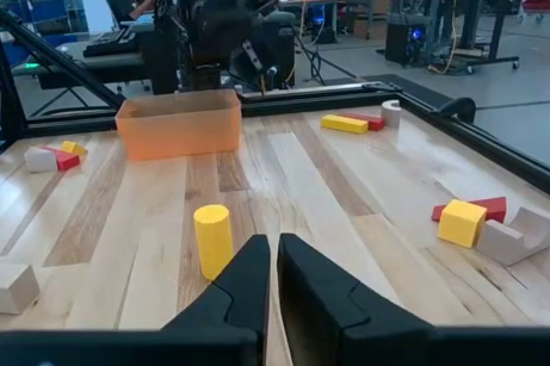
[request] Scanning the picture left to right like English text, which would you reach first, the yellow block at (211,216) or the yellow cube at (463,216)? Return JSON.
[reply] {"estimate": "the yellow block"}
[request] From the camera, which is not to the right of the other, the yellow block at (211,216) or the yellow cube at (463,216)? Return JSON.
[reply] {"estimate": "the yellow block"}
